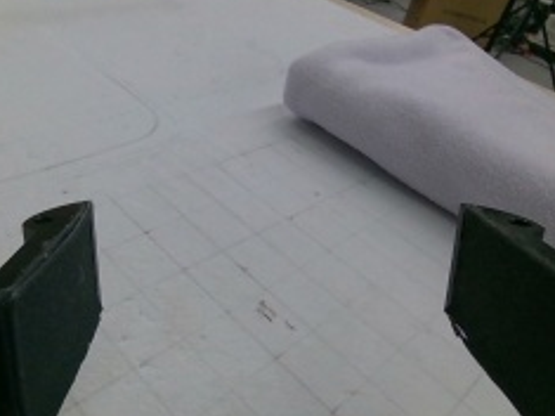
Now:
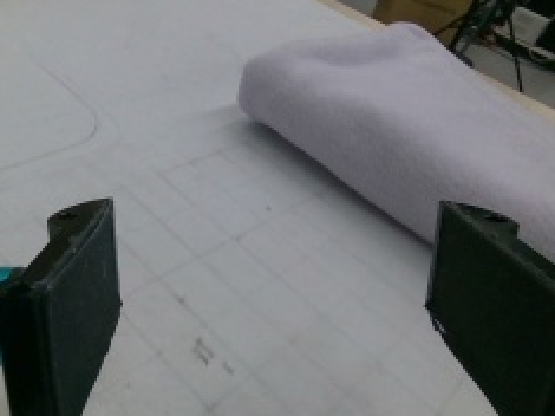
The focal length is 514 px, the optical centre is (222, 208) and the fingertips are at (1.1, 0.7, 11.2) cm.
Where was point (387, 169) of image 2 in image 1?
[427, 154]
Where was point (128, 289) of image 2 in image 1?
[195, 260]
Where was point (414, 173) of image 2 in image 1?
[453, 157]
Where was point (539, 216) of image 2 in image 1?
out of view
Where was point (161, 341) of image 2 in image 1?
[229, 302]
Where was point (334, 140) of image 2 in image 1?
[376, 130]
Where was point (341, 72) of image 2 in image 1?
[380, 69]
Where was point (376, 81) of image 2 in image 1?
[414, 76]
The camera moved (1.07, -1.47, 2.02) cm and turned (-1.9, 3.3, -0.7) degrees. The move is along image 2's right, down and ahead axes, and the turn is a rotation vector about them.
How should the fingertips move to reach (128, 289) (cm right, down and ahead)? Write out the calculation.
Match in image 1: (195, 260)
Lens distortion: small
Corrected for the turn = (195, 260) rotated by (1.9, -3.3, 0.7) degrees = (165, 243)
Shift in y = 243 - 289 = -46 px
Pixels from centre = 243 - 208 = 35 px
Depth = (focal length * move down - pixels from centre * move ahead) / shift = (514 * (-1.47) - 35 * 2.02) / (-46) = (-755.58 - 70.7) / (-46) = -826.28 / (-46) = 18.0 cm
Right of the camera = (x - centre x) * depth / focal length = (128 - 222) * 18.0 / 514 = -3.3 cm
Down from the camera = (y - centre y) * depth / focal length = (289 - 208) * 18.0 / 514 = 2.8 cm
From the fingertips = (right, down, depth) - fingertips = (-3.3, 2.8, 18.0) - (1.1, 0.7, 11.2) = (-4.4, 2.1, 6.8) cm
Would closing now pinch that exact spot? no
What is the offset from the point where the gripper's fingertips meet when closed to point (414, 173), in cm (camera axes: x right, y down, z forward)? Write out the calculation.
Match in image 1: (453, 157)
Lens distortion: small
Corrected for the turn = (453, 157) rotated by (1.9, -3.3, 0.7) degrees = (420, 144)
Shift in y = 144 - 173 = -29 px
Pixels from centre = 144 - 208 = -64 px
Depth = (focal length * move down - pixels from centre * move ahead) / shift = (514 * (-1.47) - (-64) * 2.02) / (-29) = (-755.58 - (-129.28)) / (-29) = -626.3 / (-29) = 21.6 cm
Right of the camera = (x - centre x) * depth / focal length = (414 - 222) * 21.6 / 514 = 8.1 cm
Down from the camera = (y - centre y) * depth / focal length = (173 - 208) * 21.6 / 514 = -1.5 cm
From the fingertips = (right, down, depth) - fingertips = (8.1, -1.5, 21.6) - (1.1, 0.7, 11.2) = (7.0, -2.2, 10.4) cm
Would closing now pinch that exact spot? no
